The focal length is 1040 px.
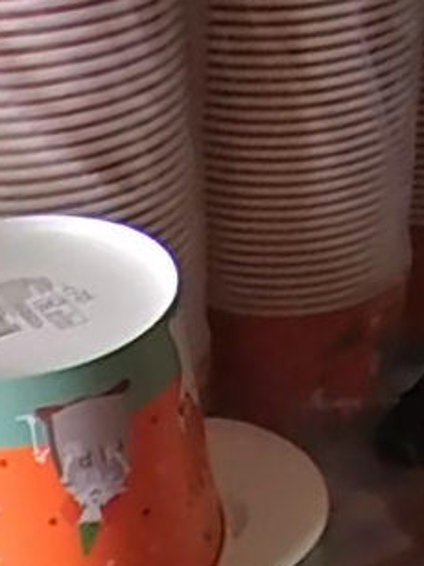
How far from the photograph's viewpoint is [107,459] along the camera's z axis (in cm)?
38.8

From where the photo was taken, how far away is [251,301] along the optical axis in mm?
646

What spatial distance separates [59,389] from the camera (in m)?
0.371

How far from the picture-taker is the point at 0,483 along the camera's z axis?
37.8cm

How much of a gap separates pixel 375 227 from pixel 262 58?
0.429ft

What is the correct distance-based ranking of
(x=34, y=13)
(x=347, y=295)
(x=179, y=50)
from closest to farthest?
(x=34, y=13) < (x=179, y=50) < (x=347, y=295)

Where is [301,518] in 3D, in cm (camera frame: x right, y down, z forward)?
(4.3, 11.3, 49.4)

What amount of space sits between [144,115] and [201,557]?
21.1 cm

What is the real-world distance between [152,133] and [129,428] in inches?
6.98

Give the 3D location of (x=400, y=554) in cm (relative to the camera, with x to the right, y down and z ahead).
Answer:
(12.0, 17.2, 65.6)

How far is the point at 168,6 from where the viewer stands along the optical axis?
0.499 metres

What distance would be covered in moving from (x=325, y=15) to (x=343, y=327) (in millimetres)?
204

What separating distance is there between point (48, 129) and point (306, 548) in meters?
0.226

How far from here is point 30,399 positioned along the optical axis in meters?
0.369

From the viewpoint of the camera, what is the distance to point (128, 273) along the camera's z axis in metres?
0.436

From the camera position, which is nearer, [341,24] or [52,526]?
[52,526]

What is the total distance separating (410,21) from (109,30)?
0.695 feet

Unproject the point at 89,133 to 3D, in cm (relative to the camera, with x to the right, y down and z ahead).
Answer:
(-5.7, -6.9, 49.1)

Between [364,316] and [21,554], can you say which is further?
[364,316]

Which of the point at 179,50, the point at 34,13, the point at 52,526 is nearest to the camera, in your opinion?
the point at 52,526

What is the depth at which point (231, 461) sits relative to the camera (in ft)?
1.770

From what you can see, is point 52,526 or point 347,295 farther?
point 347,295

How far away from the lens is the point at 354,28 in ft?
1.850
